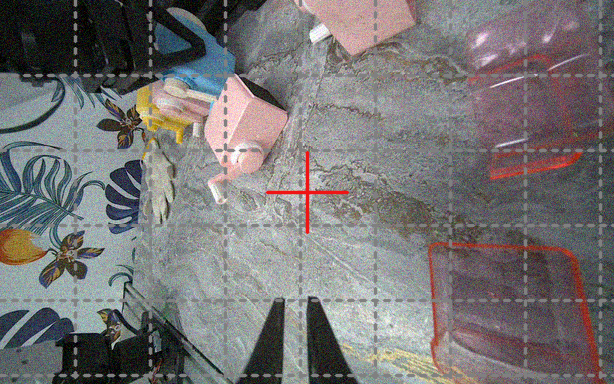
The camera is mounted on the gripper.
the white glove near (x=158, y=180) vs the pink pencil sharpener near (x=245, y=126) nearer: pink pencil sharpener
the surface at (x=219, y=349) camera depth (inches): 11.2
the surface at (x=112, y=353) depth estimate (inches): 13.1
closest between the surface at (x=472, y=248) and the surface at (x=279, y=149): surface at (x=472, y=248)
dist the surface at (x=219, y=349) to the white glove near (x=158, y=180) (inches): 14.1
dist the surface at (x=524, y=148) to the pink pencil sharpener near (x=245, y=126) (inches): 8.0
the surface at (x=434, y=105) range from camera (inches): 5.7
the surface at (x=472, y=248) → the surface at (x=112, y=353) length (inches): 19.2
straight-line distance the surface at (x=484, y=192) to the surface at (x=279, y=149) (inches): 7.1
